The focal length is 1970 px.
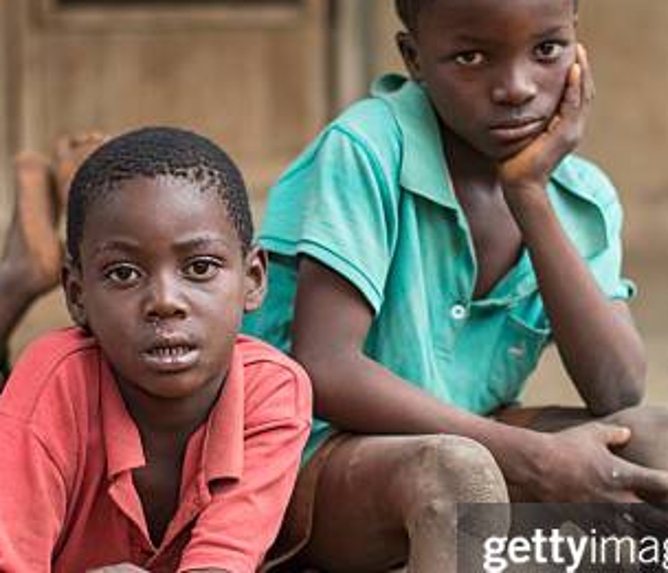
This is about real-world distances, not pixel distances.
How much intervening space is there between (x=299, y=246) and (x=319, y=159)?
14cm

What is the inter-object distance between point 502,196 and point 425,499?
0.56 meters

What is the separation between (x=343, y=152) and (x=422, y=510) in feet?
1.79

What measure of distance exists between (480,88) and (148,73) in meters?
2.83

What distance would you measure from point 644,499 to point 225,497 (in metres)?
0.57

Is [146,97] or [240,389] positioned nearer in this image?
[240,389]

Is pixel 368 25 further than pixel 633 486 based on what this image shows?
Yes

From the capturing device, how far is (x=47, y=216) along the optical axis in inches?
135

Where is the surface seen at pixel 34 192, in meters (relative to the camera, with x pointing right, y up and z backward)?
(-0.52, 0.16, -3.41)

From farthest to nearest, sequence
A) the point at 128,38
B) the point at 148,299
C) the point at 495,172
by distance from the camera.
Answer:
the point at 128,38 → the point at 495,172 → the point at 148,299

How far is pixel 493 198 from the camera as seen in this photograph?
285 centimetres

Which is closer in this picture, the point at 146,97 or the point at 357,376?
the point at 357,376

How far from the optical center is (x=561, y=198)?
2899 millimetres

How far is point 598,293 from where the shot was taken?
2.74 m

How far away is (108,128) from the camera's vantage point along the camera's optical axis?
17.6 ft

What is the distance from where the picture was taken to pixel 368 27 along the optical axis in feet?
18.6

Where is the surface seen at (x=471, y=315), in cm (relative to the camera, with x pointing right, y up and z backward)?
(20, -4, -284)

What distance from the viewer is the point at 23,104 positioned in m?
5.20

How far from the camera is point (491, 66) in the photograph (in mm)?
2694

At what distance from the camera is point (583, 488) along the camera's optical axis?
8.51 feet

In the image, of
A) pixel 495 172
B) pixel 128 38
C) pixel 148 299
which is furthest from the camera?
pixel 128 38

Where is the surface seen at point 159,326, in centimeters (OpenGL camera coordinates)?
(-21, -5, -240)

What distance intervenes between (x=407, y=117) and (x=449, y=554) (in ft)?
2.16
